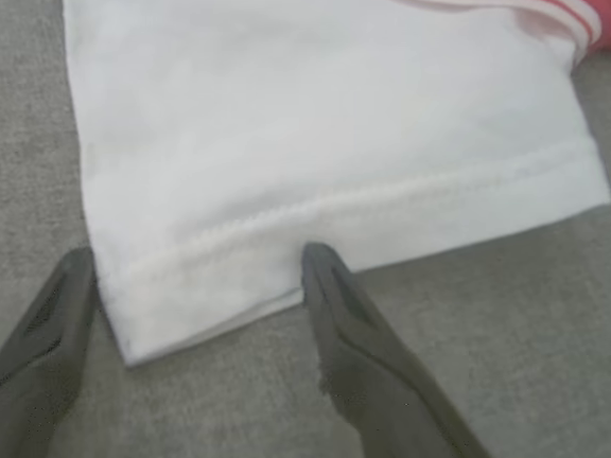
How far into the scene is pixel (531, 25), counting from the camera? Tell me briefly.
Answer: Pixel (531, 25) sits 14.3 cm from the camera.
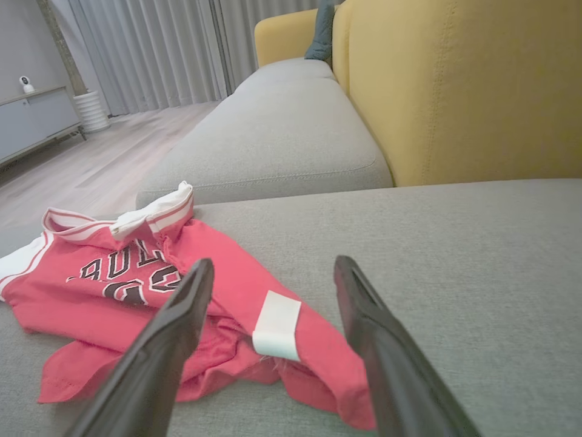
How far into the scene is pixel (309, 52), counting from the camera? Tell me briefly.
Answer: Pixel (309, 52) sits 221.6 cm from the camera.
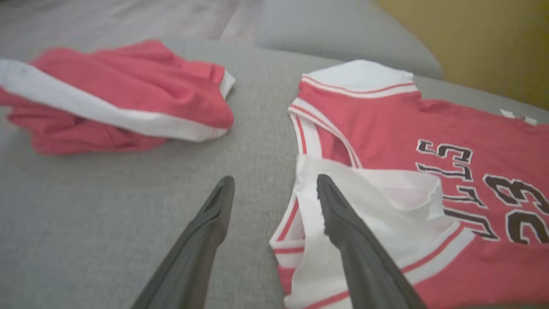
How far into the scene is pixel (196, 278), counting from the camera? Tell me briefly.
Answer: Pixel (196, 278) sits 6.1 cm from the camera.
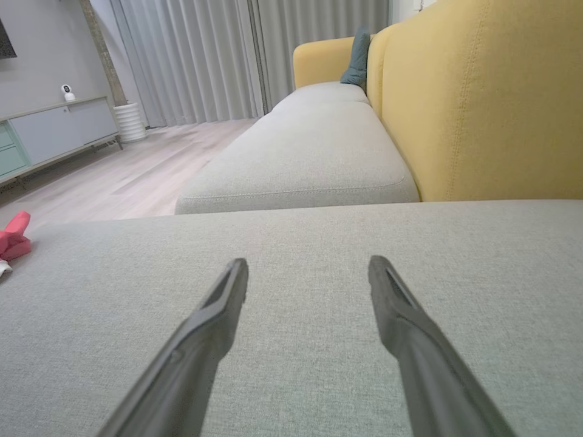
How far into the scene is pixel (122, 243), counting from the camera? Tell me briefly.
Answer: Pixel (122, 243) sits 43.3 cm from the camera.
